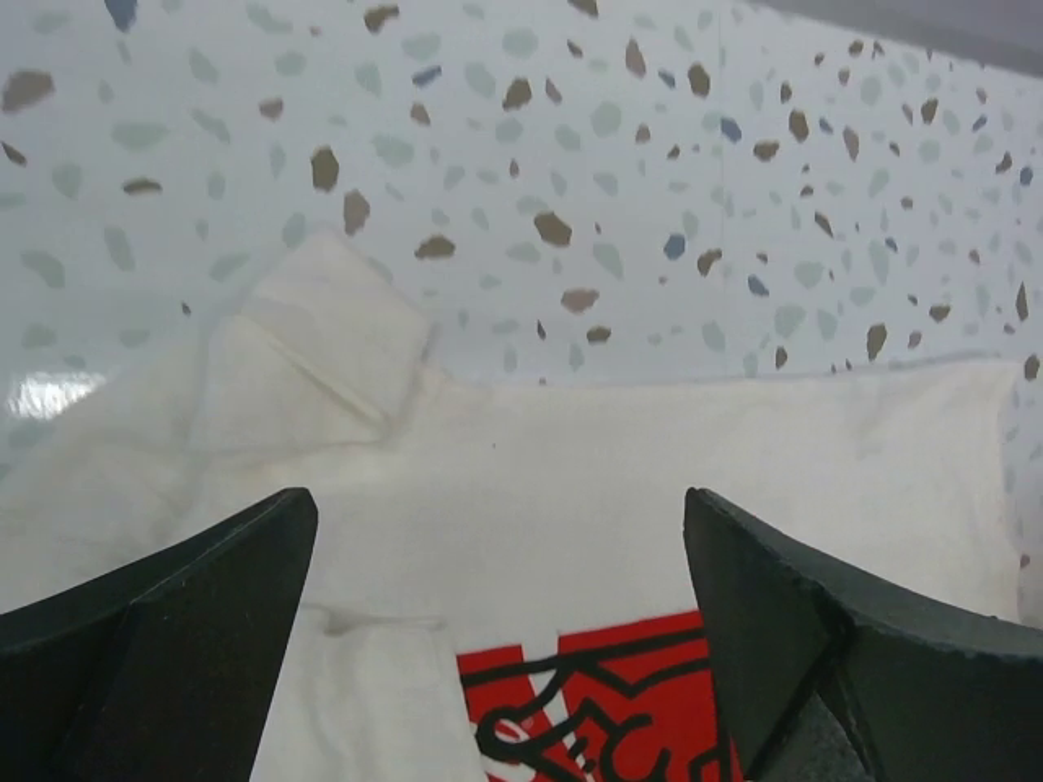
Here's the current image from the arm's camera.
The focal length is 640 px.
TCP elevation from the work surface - 153 millimeters
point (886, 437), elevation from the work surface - 0 millimeters
